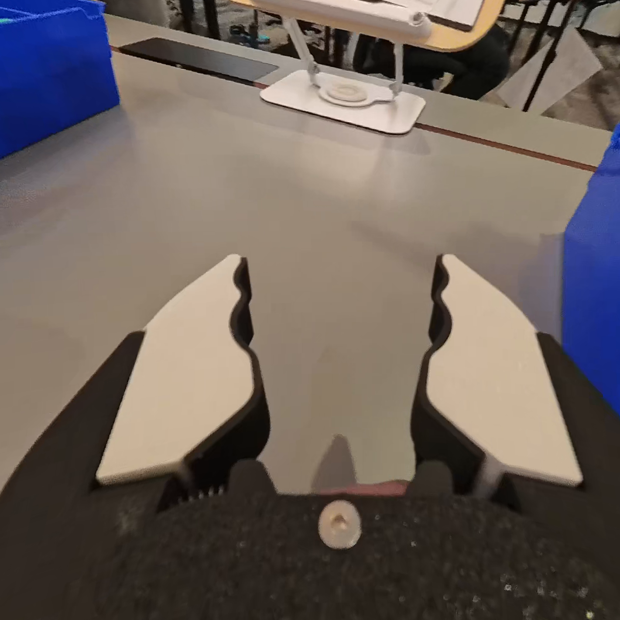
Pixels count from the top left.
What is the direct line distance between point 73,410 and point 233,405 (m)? Just about 0.031m.
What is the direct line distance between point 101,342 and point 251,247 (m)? Just about 0.123m.
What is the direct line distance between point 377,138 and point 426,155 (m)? Just about 0.069m.
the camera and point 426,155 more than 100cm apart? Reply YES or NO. NO
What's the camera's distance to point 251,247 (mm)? Approximately 294mm.
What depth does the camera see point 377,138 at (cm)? Maybe 43.4cm.
